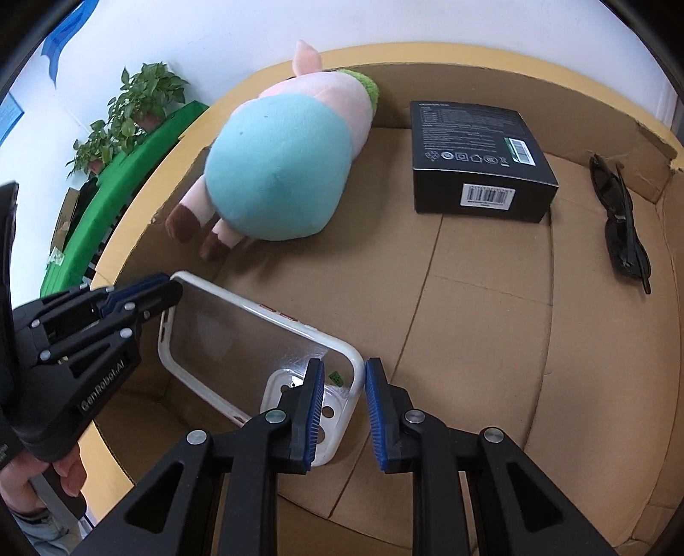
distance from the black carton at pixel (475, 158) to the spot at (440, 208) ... 1.7 inches
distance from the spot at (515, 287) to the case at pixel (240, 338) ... 6.9 inches
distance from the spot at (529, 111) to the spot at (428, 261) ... 7.2 inches
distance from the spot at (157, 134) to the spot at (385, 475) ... 47.0 inches
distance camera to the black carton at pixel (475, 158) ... 5.2 inches
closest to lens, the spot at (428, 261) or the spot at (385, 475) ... the spot at (385, 475)
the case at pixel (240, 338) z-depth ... 6.1 inches
